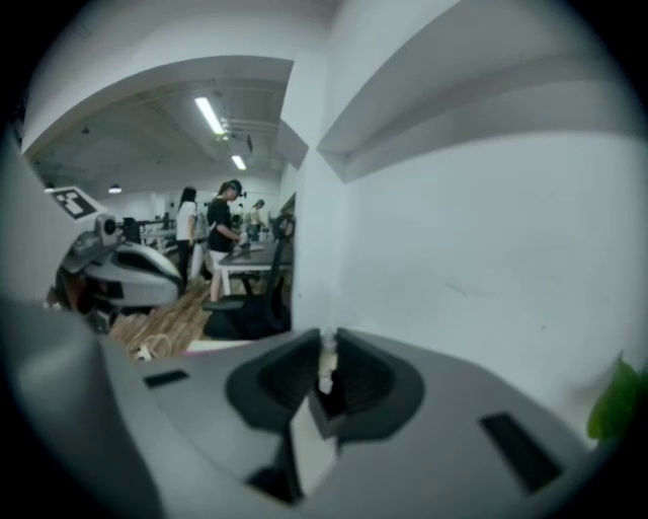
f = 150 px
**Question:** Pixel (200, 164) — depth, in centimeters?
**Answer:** Roughly 457.6cm.

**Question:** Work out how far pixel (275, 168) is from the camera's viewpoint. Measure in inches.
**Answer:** 221.0in or so.

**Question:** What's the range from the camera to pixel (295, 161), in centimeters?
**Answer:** Approximately 88.0cm.

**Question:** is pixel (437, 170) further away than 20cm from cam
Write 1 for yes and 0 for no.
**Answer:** 1

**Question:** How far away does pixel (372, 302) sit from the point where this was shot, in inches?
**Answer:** It's roughly 20.1in from the lens.

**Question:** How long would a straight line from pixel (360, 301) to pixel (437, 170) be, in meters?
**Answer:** That's roughly 0.494m.

